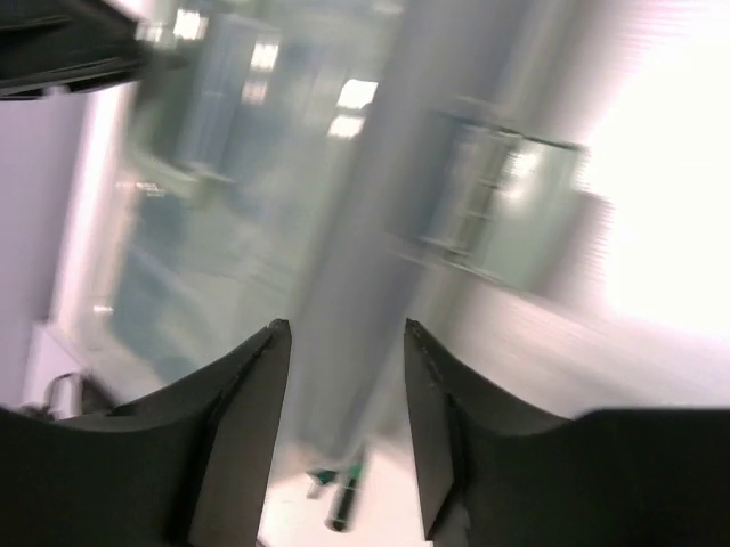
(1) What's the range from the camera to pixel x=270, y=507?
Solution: 20.0 inches.
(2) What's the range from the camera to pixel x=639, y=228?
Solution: 12.1 inches.
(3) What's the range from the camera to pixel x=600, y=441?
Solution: 1.4 inches.
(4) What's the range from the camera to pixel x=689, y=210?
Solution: 11.5 inches.
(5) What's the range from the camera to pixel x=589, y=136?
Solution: 12.7 inches.
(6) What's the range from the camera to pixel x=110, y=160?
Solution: 27.4 inches.
